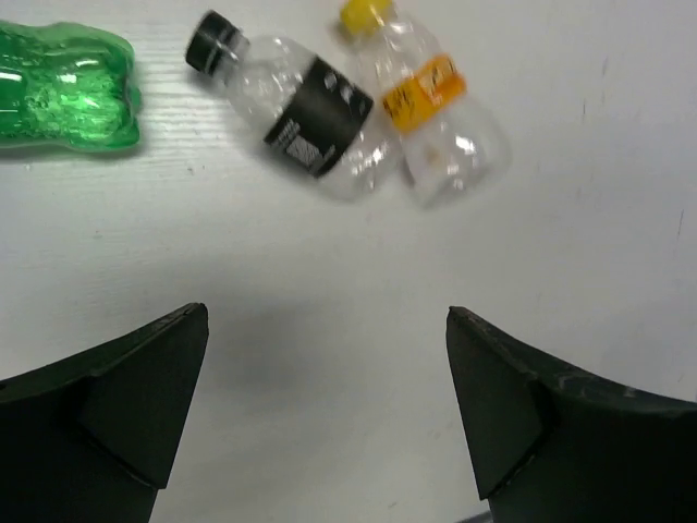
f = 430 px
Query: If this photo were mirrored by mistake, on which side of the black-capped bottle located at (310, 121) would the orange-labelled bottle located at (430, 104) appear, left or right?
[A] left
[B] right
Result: [A]
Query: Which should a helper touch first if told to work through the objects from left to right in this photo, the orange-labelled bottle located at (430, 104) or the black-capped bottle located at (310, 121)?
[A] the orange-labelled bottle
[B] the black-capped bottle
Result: [B]
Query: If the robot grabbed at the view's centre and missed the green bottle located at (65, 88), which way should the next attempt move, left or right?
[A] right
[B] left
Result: [B]
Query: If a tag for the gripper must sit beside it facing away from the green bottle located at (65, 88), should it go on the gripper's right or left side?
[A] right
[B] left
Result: [A]
